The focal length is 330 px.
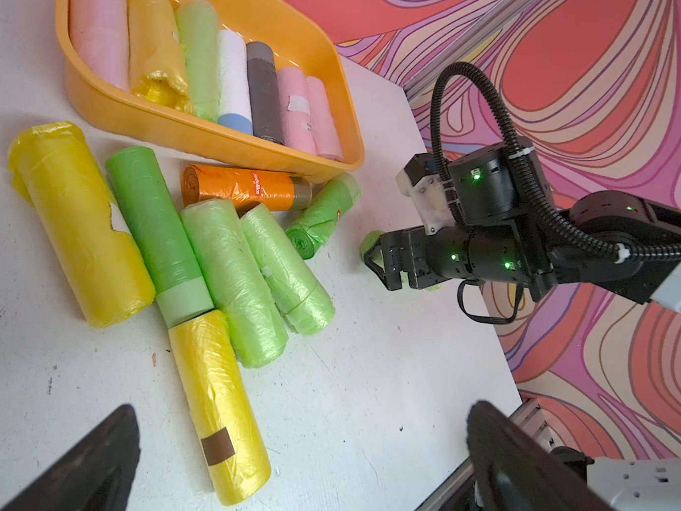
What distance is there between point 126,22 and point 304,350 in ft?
1.18

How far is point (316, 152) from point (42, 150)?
0.30 meters

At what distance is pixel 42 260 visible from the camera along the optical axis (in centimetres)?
22.1

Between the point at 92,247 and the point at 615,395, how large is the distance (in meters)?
0.82

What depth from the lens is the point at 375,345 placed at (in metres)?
0.46

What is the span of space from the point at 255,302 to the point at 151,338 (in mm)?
89

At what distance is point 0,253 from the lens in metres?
0.20

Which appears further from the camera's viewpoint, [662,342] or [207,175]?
[662,342]

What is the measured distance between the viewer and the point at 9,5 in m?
0.25

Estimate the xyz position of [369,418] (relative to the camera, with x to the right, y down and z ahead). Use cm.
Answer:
(3.0, 17.7, 40.6)

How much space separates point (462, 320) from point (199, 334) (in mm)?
507

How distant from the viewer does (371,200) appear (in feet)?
1.85

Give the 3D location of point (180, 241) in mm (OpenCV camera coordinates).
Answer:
(-136, -11, 266)

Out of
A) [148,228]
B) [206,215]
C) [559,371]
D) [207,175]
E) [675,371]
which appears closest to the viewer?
[148,228]

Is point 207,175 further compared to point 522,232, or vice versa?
point 522,232

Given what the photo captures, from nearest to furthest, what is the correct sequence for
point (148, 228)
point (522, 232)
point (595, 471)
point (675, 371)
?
point (148, 228), point (522, 232), point (595, 471), point (675, 371)

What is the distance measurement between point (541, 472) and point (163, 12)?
1.375 ft

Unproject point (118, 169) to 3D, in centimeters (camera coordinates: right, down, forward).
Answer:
(-18.6, -6.7, 25.3)

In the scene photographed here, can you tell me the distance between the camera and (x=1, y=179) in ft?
0.71

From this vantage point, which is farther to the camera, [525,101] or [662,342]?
[525,101]

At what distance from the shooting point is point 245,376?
311mm

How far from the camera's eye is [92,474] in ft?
0.23

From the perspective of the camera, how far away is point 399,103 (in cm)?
78.7
